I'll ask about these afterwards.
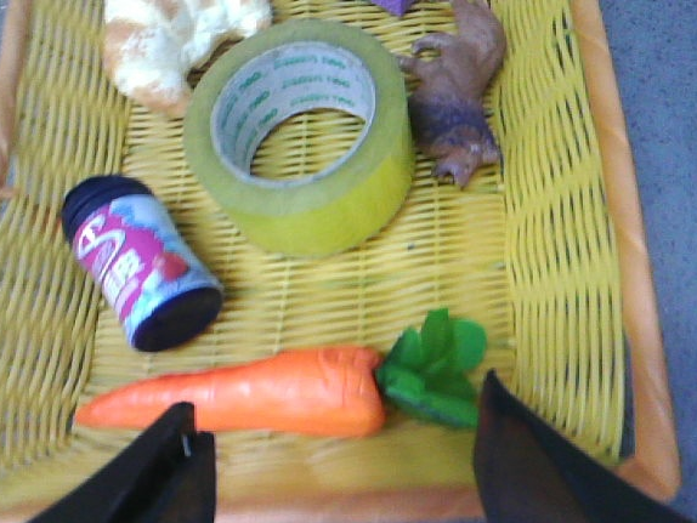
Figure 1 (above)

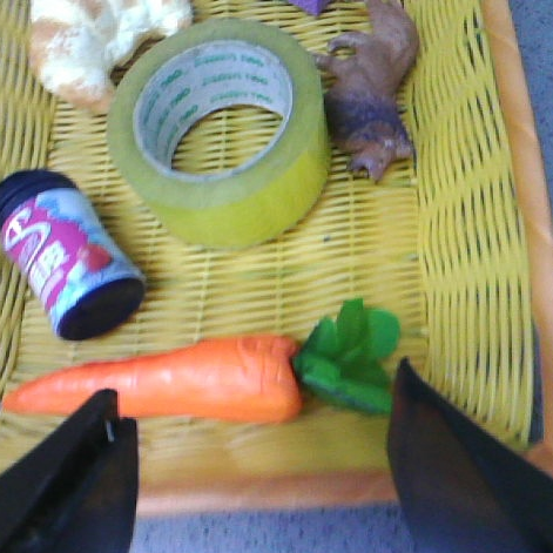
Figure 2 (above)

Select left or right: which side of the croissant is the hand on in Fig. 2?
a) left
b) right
b
